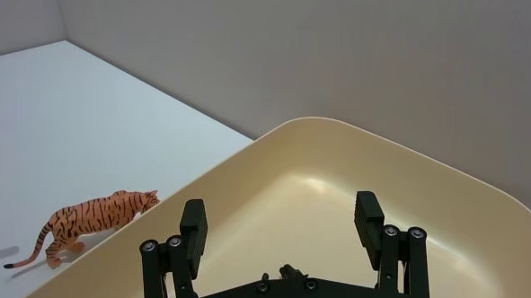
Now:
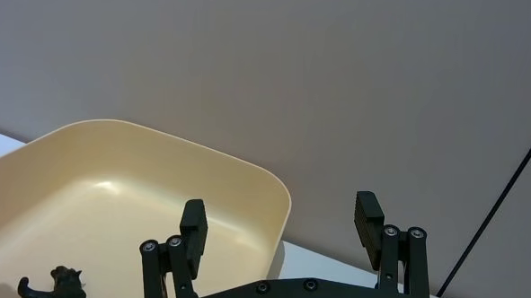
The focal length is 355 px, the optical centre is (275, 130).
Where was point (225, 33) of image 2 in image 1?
[484, 29]
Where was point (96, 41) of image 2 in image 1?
[319, 37]
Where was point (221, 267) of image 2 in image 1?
[442, 296]
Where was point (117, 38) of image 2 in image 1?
[342, 34]
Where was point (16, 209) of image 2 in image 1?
[241, 200]
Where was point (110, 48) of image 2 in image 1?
[333, 44]
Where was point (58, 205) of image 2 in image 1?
[271, 198]
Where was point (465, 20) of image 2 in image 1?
out of view
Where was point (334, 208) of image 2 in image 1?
out of view
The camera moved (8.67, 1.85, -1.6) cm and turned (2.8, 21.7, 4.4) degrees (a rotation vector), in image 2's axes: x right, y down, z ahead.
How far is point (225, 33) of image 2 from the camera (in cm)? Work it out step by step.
Same point in image 1: (484, 29)
Lens distortion: small
Without the rotation = (484, 29) rotated by (-2.8, -21.7, -4.4) degrees = (322, 50)
Disparity in x = 322 − 225 = 97 px
Pixels from centre = 322 − 275 = 47 px
Depth = (focal length × move right − pixels from centre × move ahead) / disparity = (355 × 8.67 − 47 × (-1.6)) / 97 = (3077.85 − (-75.2)) / 97 = 3153.05 / 97 = 32.5 cm
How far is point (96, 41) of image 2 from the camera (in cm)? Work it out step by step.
Same point in image 1: (319, 37)
Lens distortion: small
Without the rotation = (319, 37) rotated by (-2.8, -21.7, -4.4) degrees = (176, 55)
Disparity in x = 176 − 96 = 80 px
Pixels from centre = 176 − 275 = -99 px
Depth = (focal length × move right − pixels from centre × move ahead) / disparity = (355 × 8.67 − (-99) × (-1.6)) / 80 = (3077.85 − 158.4) / 80 = 2919.45 / 80 = 36.5 cm
